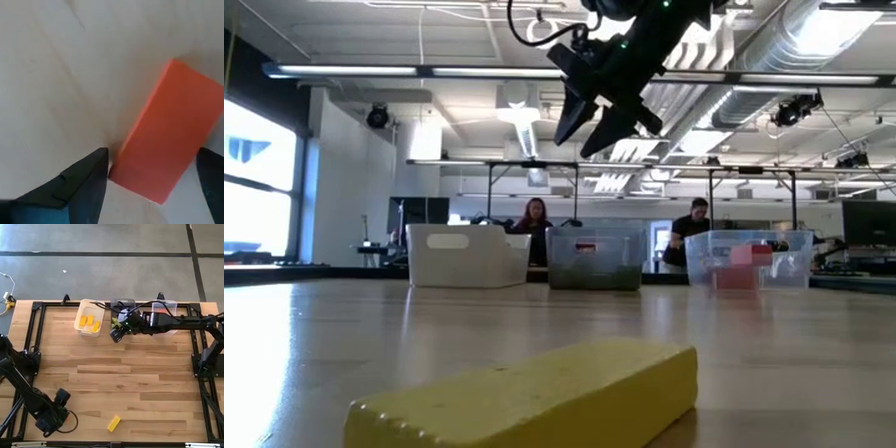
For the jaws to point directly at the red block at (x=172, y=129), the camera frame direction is up.
